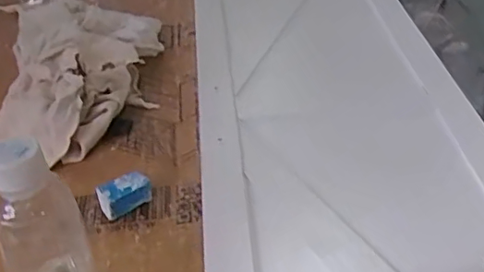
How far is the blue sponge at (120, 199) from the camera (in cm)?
54.5
